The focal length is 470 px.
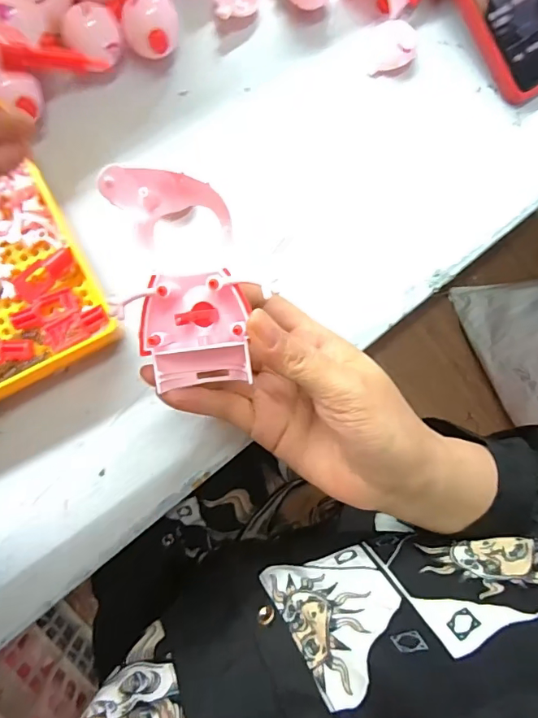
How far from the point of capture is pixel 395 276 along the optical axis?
310 millimetres

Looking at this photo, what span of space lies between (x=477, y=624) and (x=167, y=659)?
0.180m

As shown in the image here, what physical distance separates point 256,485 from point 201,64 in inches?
12.30

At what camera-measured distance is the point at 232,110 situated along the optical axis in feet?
1.004

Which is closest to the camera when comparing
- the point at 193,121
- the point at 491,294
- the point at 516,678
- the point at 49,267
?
the point at 516,678

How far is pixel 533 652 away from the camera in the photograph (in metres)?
0.193

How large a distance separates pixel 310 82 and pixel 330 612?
12.75 inches

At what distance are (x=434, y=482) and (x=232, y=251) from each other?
0.571 ft

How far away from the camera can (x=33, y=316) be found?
0.259 meters

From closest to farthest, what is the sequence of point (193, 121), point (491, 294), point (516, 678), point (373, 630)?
point (516, 678) → point (373, 630) → point (193, 121) → point (491, 294)

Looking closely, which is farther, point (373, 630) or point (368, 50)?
point (368, 50)

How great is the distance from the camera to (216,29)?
0.309m

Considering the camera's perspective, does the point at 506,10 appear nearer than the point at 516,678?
No

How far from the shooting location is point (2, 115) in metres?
0.142

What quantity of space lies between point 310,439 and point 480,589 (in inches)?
4.19

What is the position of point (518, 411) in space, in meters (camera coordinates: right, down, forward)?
(0.532, 0.111, 1.022)

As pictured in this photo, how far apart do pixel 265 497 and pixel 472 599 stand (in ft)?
0.635

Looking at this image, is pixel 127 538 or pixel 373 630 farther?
pixel 127 538

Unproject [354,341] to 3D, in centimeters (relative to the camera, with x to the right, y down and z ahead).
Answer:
(5.4, -1.1, 29.8)

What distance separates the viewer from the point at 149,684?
26.8 cm

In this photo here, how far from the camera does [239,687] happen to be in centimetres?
25.0

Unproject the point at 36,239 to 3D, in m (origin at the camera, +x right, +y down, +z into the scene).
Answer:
(-0.138, -0.071, 0.271)

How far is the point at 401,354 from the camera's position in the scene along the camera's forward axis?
3.176ft
